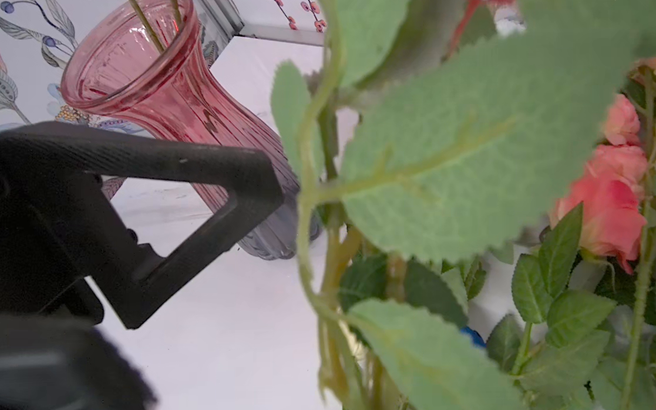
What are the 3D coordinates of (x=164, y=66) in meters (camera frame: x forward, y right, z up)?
(0.246, -0.093, 0.073)

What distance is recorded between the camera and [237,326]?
39.6cm

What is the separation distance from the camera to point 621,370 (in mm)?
217

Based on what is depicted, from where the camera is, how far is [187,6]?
0.869ft

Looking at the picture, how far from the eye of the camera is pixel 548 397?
0.23 meters

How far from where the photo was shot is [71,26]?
579 millimetres

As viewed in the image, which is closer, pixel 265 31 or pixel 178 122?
pixel 178 122

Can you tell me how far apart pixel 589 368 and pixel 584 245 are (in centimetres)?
7.1

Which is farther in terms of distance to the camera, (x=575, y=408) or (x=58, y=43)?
(x=58, y=43)

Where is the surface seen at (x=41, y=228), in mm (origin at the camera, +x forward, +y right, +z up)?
(131, -86, -7)

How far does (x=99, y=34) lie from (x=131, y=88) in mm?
81

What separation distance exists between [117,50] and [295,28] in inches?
15.32

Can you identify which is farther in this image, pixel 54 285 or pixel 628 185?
pixel 628 185

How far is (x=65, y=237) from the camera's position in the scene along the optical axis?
132 mm

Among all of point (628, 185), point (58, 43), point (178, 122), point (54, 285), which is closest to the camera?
point (54, 285)

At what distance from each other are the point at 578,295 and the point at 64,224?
255 millimetres

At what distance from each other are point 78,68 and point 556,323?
1.129ft

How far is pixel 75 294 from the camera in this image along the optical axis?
0.467 feet

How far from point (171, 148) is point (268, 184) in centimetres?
2.7

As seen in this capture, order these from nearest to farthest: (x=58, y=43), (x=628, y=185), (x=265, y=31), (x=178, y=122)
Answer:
(x=628, y=185), (x=178, y=122), (x=58, y=43), (x=265, y=31)

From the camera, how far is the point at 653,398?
0.20 meters

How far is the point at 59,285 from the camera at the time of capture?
5.36 inches

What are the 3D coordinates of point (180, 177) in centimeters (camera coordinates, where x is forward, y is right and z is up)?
(11.4, -4.0, 0.7)
